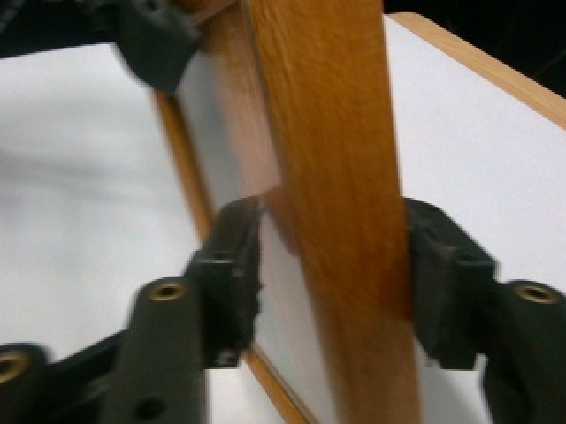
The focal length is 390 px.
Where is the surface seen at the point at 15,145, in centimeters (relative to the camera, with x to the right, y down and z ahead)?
(-22.8, -5.7, 33.0)

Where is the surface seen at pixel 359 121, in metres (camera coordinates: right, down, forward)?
(0.015, -0.018, 0.074)

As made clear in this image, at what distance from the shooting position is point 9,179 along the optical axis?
301mm

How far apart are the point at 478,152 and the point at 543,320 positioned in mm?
313

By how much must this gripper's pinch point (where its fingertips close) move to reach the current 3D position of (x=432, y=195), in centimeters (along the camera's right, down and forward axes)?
(10.6, -2.0, 18.6)

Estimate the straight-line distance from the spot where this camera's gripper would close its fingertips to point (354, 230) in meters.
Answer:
0.03

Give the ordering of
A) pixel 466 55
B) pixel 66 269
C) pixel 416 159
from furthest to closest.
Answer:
pixel 466 55
pixel 416 159
pixel 66 269

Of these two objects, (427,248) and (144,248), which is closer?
(427,248)

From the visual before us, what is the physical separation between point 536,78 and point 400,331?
5.351ft

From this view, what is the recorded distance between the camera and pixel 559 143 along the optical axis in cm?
34.8

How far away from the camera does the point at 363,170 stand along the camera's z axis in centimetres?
7.6

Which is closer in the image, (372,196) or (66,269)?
(372,196)

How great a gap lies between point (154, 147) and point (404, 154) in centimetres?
21.5

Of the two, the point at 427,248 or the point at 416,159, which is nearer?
the point at 427,248

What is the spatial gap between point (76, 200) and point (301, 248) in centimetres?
25.9

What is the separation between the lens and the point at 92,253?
0.834 feet

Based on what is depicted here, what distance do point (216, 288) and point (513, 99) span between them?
43.7cm

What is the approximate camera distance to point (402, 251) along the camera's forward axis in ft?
0.27

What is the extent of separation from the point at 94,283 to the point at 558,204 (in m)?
0.34

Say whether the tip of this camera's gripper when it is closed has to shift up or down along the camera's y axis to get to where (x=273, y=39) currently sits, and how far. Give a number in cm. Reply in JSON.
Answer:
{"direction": "up", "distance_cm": 3.7}

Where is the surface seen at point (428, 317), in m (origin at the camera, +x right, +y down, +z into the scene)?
(0.030, 0.022, 0.079)

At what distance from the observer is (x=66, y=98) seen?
1.256 feet

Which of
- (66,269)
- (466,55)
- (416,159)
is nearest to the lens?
(66,269)

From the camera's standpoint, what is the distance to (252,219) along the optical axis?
0.297ft

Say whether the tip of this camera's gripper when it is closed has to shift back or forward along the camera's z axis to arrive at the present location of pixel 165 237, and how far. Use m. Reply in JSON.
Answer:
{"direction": "forward", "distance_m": 0.153}

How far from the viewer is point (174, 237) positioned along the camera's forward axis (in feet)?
0.87

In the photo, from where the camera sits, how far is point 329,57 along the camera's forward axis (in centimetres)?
7.0
